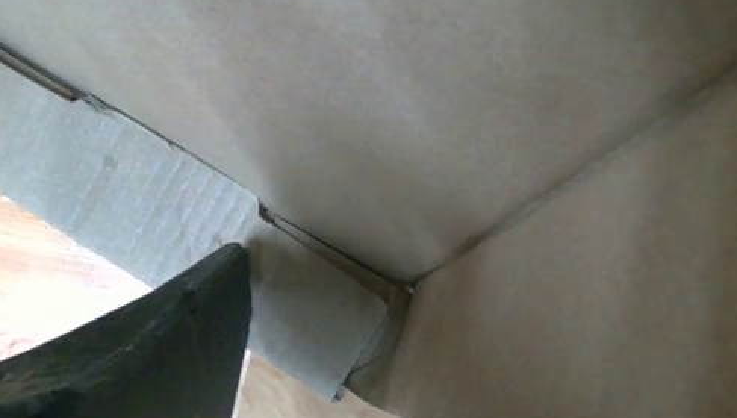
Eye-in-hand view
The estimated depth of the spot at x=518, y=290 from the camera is 3.3 in.
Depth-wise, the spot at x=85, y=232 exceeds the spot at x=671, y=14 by 4.1 in.
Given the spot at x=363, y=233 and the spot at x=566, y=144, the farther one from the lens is the spot at x=363, y=233.
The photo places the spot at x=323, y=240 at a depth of 5.9 in.
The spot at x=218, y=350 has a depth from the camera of 5.0 in.
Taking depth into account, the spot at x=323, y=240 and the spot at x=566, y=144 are 3.4 in apart.
